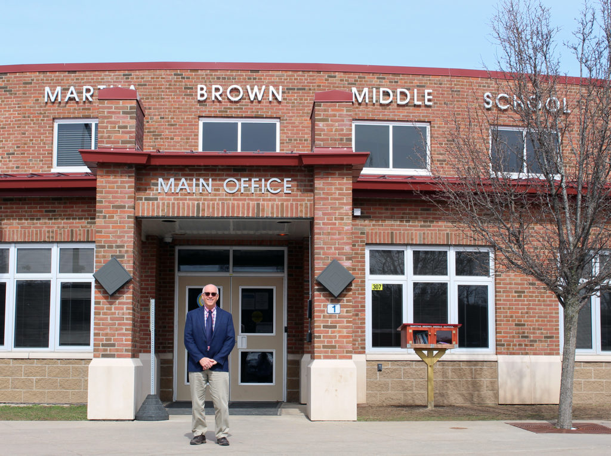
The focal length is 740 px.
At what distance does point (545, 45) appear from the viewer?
10.9 metres

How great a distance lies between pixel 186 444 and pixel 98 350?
298 centimetres

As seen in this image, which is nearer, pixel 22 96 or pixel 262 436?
pixel 262 436

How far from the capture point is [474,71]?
600 inches

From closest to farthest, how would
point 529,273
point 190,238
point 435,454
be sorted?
1. point 435,454
2. point 529,273
3. point 190,238

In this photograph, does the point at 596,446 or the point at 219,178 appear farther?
the point at 219,178

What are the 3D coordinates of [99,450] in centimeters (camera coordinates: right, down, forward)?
(-223, 241, 800)

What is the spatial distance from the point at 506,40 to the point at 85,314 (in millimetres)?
8703

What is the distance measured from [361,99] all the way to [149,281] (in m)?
5.55

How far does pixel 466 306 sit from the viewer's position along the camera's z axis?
13.8m

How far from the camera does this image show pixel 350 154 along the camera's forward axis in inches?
445

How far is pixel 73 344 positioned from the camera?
13.6 meters

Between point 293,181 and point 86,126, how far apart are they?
5661mm

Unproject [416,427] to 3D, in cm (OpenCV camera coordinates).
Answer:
(153, 276, 1023)

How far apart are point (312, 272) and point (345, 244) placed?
0.94m

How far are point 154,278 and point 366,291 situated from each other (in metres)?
4.03

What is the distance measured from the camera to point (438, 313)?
13719 millimetres

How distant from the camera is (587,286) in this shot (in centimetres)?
1036

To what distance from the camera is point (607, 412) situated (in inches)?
498

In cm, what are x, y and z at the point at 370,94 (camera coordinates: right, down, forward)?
(132, -273, 1506)

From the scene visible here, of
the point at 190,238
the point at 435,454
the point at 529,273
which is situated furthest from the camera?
the point at 190,238

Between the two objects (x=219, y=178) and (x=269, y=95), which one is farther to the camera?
(x=269, y=95)

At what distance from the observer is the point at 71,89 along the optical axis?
15.0 meters
